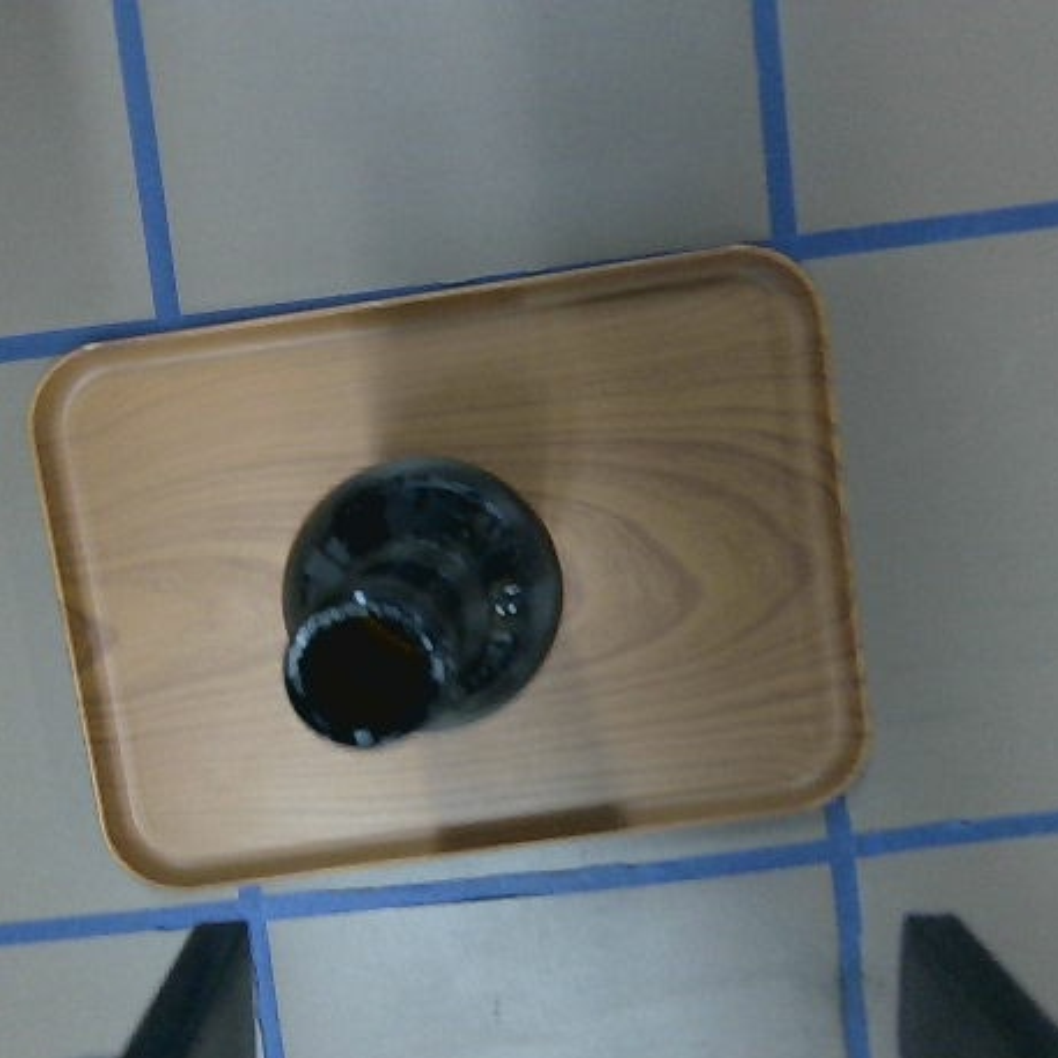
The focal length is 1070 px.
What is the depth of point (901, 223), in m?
0.417
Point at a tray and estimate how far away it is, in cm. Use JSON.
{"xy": [711, 464], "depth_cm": 42.5}
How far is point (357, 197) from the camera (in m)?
0.421
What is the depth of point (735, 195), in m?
0.417
